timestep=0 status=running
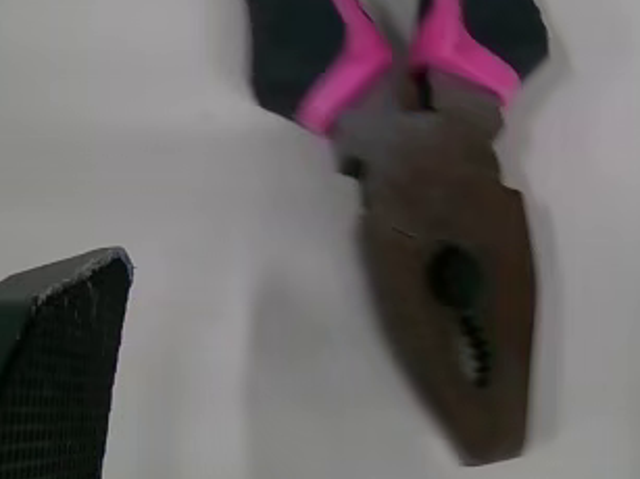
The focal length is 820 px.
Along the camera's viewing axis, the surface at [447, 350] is 12.2 centimeters out.
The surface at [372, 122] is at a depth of 13.0 centimeters.
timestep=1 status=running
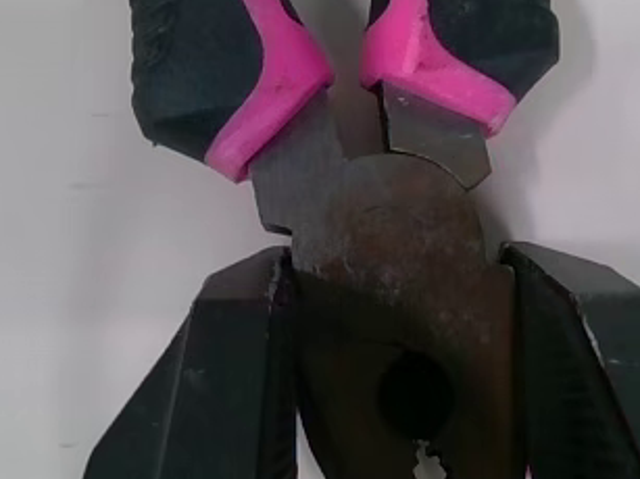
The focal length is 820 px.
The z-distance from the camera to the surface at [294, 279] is 9.1 centimeters.
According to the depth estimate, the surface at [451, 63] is 9.2 centimeters from the camera.
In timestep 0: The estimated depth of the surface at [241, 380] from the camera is 13.3 centimeters.
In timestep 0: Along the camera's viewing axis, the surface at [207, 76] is 14.6 centimeters out.
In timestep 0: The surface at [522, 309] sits 12.5 centimeters from the camera.
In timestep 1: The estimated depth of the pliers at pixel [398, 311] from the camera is 8.8 centimeters.
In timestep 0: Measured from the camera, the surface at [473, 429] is 12.2 centimeters away.
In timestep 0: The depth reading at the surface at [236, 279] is 13.7 centimeters.
